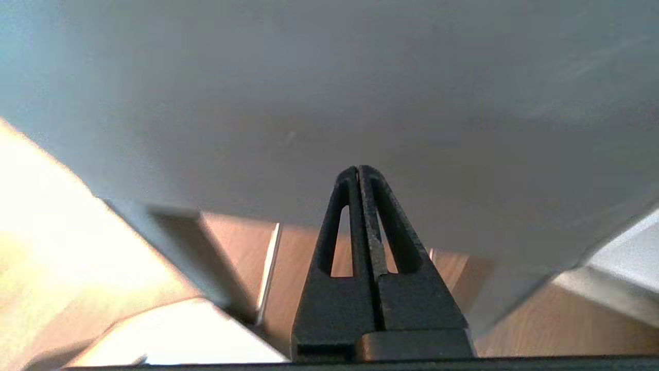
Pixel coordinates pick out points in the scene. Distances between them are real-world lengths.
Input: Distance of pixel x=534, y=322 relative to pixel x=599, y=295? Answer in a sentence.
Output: The straight-line distance between pixel x=599, y=295 and pixel x=534, y=322 is 6.3 inches.
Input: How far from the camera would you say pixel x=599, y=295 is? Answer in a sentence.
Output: Looking through the camera, pixel x=599, y=295 is about 27.7 inches away.
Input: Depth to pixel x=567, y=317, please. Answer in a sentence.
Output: Along the camera's viewing axis, pixel x=567, y=317 is 26.9 inches out.
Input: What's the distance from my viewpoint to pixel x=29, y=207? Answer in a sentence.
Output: Pixel x=29, y=207 appears at a camera distance of 38.7 inches.
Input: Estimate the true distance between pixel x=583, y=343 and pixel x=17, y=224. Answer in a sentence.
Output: The actual distance between pixel x=583, y=343 and pixel x=17, y=224 is close to 57.9 inches.
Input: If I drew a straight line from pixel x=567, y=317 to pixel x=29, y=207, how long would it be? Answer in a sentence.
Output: From pixel x=567, y=317 to pixel x=29, y=207 it is 57.0 inches.
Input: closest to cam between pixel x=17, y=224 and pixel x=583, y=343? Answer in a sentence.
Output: Of pixel x=583, y=343 and pixel x=17, y=224, the one nearer the lens is pixel x=583, y=343.
